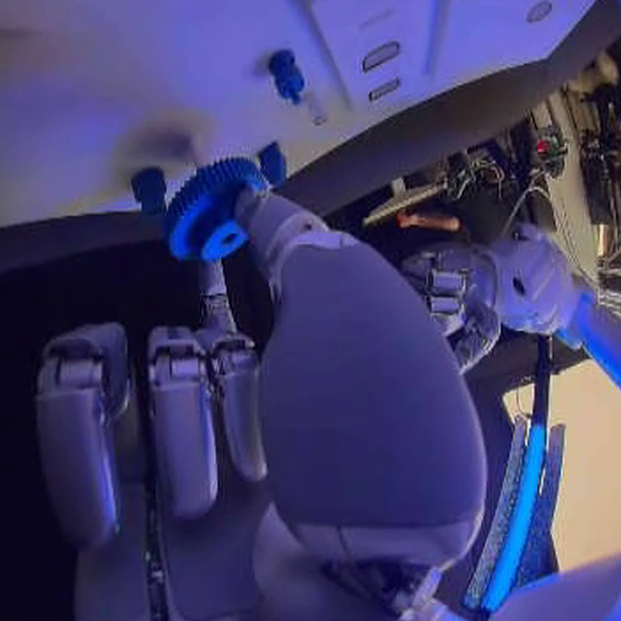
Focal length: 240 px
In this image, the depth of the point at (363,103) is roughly 5.9 in.
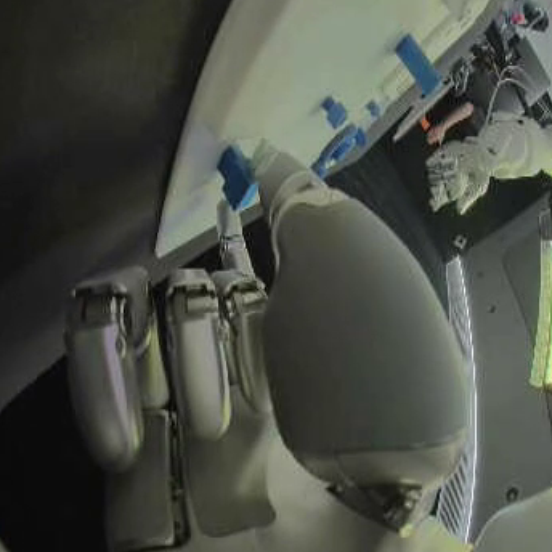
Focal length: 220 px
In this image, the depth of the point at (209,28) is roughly 2.1 in.
